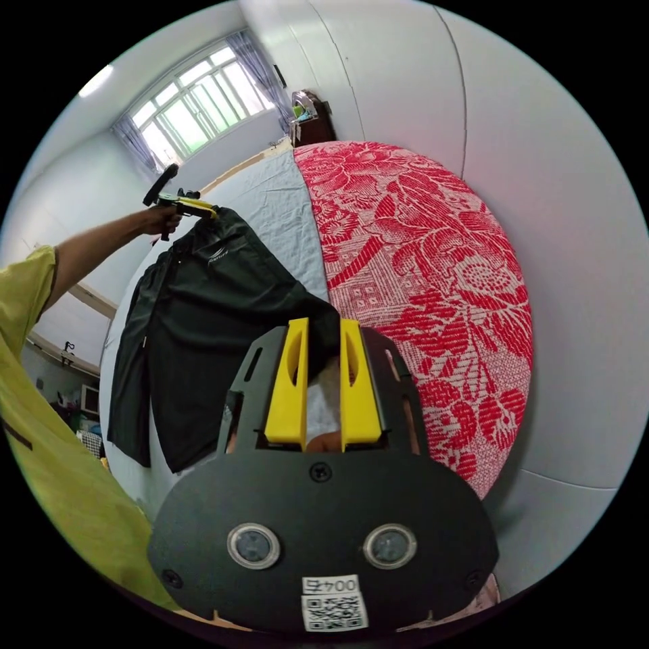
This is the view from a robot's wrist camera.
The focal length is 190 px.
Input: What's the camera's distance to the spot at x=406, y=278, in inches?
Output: Close to 9.6 in.
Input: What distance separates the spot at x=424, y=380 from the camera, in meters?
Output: I'd say 0.188 m.
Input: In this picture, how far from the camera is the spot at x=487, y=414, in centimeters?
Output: I'd say 14.9 cm.
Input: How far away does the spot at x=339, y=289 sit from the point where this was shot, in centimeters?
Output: 27.0 cm, roughly.
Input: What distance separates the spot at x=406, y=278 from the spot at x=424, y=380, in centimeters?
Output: Best guess: 13.9 cm.
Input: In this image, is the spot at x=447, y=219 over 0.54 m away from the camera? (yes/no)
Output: No
